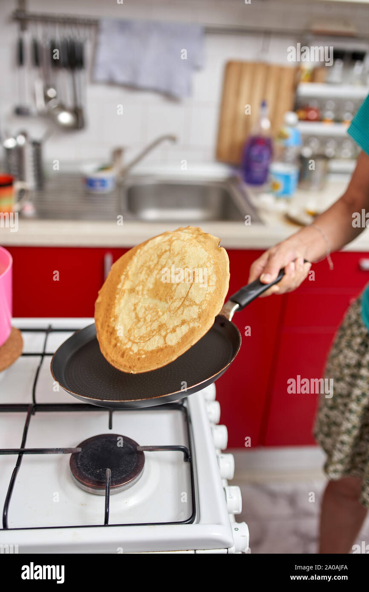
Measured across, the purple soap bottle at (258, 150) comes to 0.08 metres.
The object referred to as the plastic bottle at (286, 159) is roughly 0.25 metres long.
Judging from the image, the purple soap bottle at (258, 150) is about 0.25 metres long.
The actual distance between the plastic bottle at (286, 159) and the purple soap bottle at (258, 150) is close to 0.12 metres.
